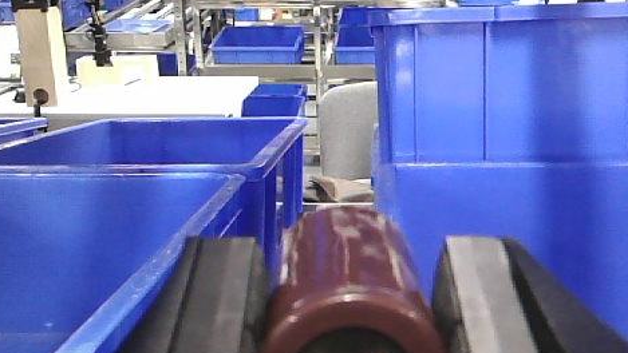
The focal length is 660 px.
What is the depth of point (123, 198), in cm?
61.7
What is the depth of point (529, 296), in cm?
9.6
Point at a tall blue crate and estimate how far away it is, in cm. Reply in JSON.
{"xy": [549, 72], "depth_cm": 59.5}
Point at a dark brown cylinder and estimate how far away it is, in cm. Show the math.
Position in the image: (350, 313)
Opposite edges: (265, 326), (435, 326)
Size in pixels = 435 - 265 = 170 px
Actual size ≈ 2.4 cm
Depth = focal length * actual size / size in pixels = 660 * 2.4 / 170 = 9.3 cm
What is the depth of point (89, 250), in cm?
62.3
